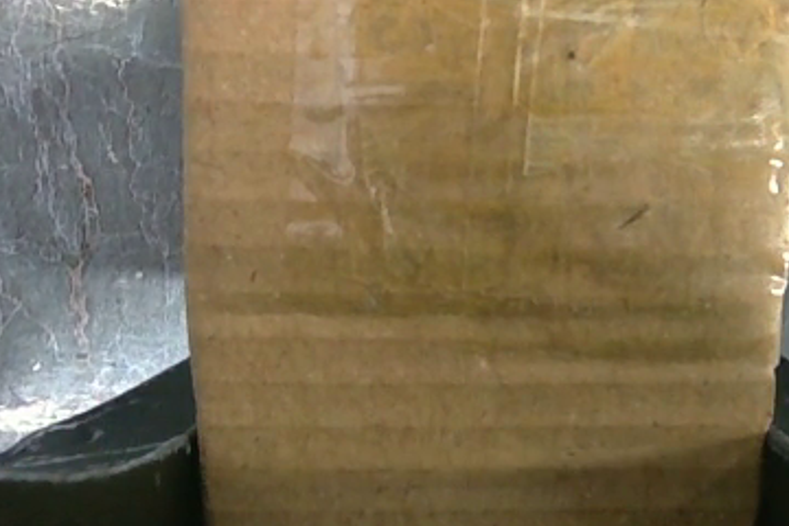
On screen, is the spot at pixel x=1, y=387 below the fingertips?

yes

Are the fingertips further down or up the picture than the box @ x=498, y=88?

down

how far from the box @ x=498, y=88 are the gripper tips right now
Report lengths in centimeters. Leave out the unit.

8.7

